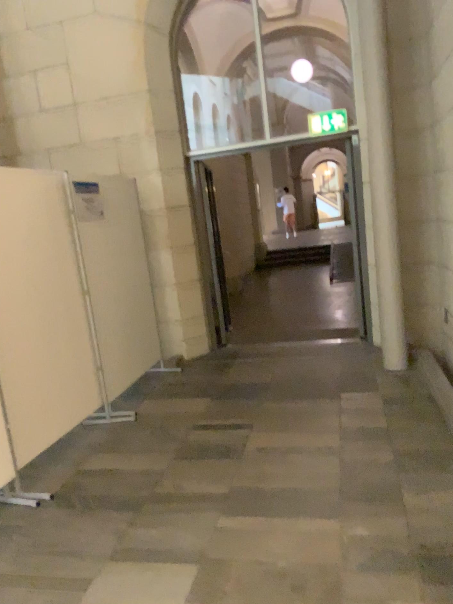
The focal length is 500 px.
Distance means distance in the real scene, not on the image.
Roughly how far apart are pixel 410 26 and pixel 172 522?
12.8 feet

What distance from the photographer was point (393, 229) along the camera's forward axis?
426 centimetres

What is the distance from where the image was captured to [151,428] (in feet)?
12.2

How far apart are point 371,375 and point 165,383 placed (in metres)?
1.84

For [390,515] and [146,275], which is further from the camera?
[146,275]

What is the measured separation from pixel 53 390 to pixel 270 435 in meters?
1.50

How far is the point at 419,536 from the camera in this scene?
2.22 meters

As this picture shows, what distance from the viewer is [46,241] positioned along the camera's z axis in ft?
11.2

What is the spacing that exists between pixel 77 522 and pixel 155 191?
10.7 ft

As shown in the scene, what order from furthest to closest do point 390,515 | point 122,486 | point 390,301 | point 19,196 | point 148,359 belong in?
point 148,359
point 390,301
point 19,196
point 122,486
point 390,515

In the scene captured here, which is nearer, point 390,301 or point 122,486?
point 122,486

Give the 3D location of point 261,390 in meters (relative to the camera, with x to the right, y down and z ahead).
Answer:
(0.30, 0.74, 4.24)

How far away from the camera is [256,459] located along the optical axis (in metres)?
3.07

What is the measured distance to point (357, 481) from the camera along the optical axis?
2.69 metres

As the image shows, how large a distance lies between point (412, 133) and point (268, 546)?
3786 millimetres

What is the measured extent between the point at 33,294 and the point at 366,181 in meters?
2.78

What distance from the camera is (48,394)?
3327 mm

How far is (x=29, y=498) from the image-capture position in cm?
287

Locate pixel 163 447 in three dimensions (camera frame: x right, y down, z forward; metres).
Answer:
(-0.42, 0.98, 3.38)

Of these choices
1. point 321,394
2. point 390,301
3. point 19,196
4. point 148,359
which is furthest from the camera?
point 148,359

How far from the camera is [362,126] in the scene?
412 cm

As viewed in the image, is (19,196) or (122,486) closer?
(122,486)

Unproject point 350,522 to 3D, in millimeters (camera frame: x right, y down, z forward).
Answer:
(581, 1034, 2363)
